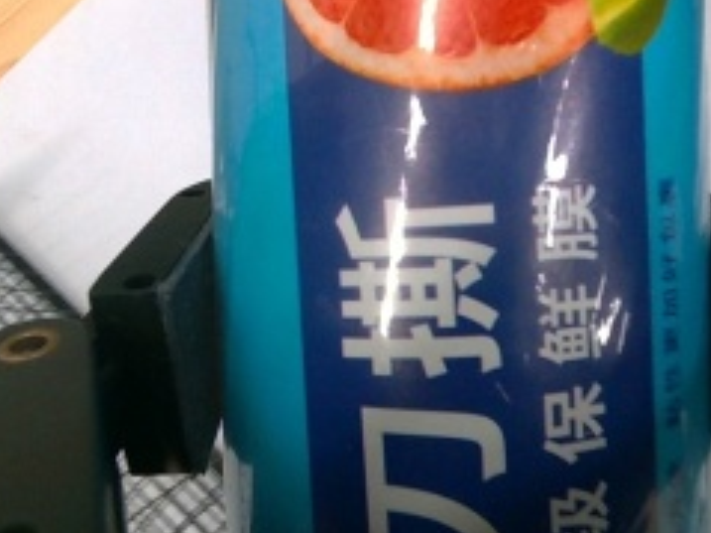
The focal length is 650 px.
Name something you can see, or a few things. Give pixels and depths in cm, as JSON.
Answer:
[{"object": "tube", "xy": [456, 239], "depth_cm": 6.4}]

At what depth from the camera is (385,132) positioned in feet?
0.209

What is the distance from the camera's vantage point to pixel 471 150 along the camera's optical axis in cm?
6.3

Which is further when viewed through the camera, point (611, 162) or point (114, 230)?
point (114, 230)

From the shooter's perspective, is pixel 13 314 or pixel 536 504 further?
pixel 13 314

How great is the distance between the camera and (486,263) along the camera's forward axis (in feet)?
0.209

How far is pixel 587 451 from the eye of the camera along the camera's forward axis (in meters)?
0.066

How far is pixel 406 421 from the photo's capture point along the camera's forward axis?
0.218ft

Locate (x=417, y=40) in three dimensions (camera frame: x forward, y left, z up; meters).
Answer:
(0.062, -0.006, 0.022)

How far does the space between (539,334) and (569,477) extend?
0.016 meters

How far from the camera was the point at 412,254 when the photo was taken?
2.54 inches

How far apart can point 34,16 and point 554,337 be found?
34.7 cm

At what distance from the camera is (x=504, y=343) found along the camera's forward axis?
6.4cm

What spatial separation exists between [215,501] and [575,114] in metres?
0.270

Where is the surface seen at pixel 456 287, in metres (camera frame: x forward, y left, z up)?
(0.064, -0.010, -0.002)

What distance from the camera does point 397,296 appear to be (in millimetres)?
65

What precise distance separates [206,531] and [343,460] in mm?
248
